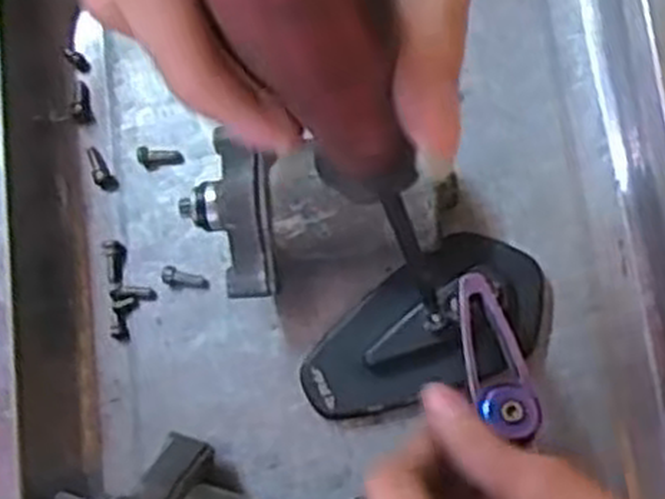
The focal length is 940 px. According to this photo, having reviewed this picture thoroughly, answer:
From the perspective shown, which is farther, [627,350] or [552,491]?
[627,350]

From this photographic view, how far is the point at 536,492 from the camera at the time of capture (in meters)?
0.28

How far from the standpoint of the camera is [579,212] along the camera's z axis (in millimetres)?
400

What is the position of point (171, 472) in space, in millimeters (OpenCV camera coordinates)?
(-62, 86, 364)

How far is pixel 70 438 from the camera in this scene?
0.42 metres

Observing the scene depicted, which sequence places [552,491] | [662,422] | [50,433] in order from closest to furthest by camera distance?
[552,491] < [662,422] < [50,433]

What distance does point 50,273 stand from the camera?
17.15 inches

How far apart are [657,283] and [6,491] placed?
0.28m

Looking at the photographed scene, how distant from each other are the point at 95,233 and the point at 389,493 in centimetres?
20.7

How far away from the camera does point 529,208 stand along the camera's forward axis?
0.40 metres

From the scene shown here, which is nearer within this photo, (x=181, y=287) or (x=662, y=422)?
(x=662, y=422)

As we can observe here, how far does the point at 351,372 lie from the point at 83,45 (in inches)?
7.95

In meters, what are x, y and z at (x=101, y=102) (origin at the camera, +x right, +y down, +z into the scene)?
(-0.109, -0.069, 0.444)

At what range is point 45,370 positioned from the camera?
1.390 feet

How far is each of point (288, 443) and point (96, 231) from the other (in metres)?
0.13

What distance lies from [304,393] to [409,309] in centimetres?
5.9

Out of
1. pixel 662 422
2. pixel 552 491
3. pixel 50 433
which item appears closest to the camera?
pixel 552 491

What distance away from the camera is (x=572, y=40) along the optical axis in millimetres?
416

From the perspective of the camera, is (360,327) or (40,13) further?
(40,13)

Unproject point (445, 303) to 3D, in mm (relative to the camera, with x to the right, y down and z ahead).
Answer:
(46, 22, 378)

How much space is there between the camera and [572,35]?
0.42 metres

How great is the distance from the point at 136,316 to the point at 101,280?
0.074 feet

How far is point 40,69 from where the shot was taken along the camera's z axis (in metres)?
0.45
